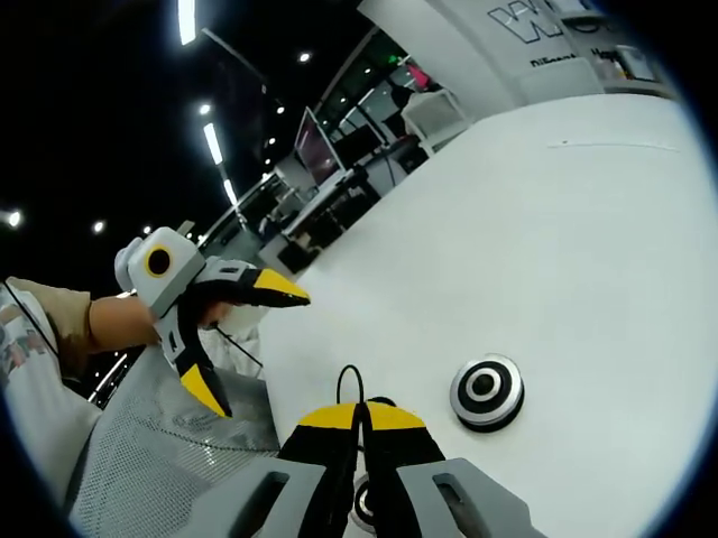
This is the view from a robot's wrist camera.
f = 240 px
(1) Pick the nearer of the spot at pixel [330, 187] and the spot at pixel [553, 185].
Solution: The spot at pixel [553, 185].
(2) Could you check if the spot at pixel [399, 327] is closer to the camera than 0.5 m? True or false?
Solution: True.
(3) The spot at pixel [444, 268] is it farther from camera than the spot at pixel [441, 99]? True or false?
Solution: False.
(4) Quick one: depth of the spot at pixel [422, 363] in metres?
Solution: 0.170 m.
